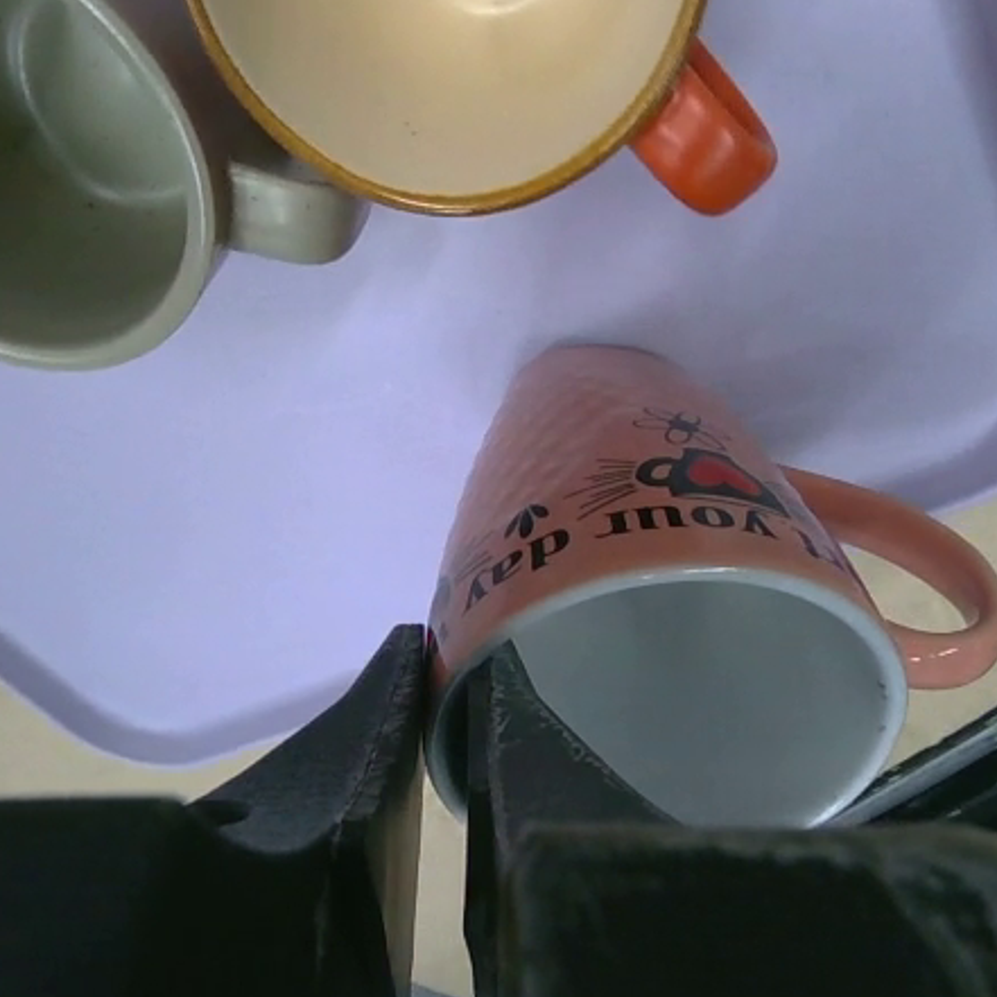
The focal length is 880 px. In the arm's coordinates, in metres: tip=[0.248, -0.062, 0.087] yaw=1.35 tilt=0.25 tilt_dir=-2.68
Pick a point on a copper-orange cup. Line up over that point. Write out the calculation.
Copper-orange cup: at (663, 573)
Where the gripper would land: (513, 420)
Gap right in the picture ~ 0.031 m
Gap up in the picture ~ 0.038 m, after correcting for the viewing angle (in raw pixels, the point is below the landing spot)
Picture right, in the arm's axes = (cos(yaw), sin(yaw)) = (cos(1.35), sin(1.35)) = (0.219, 0.976)
Picture up, in the arm's axes = (-sin(yaw), cos(yaw)) = (-0.976, 0.219)
Move = gap right * picture right + gap up * picture up = 0.031 * (0.219, 0.976) + 0.038 * (-0.976, 0.219) = (-0.030, 0.039) m
New position = tip + move = (0.248, -0.062) + (-0.030, 0.039) = (0.218, -0.023) m
Length of the move = sqrt((-0.030)**2 + 0.039**2) = 0.049 m
Lined up before moving (within 0.02 m)? 0.049 >= 0.02, so no
